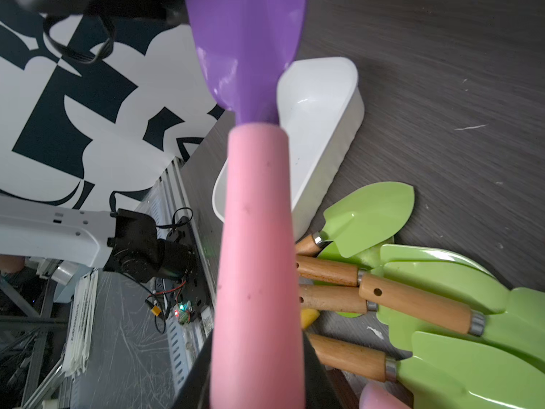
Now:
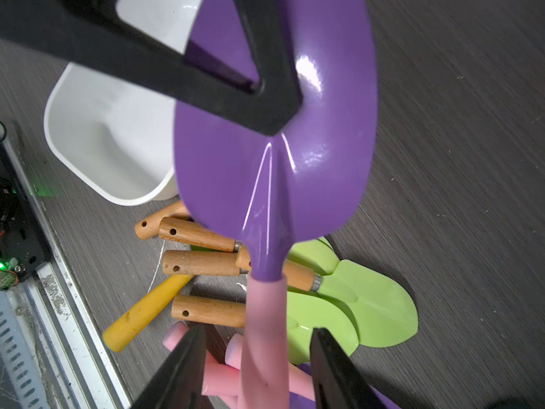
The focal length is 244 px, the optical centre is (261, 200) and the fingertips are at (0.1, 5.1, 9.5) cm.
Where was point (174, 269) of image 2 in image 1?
[300, 301]
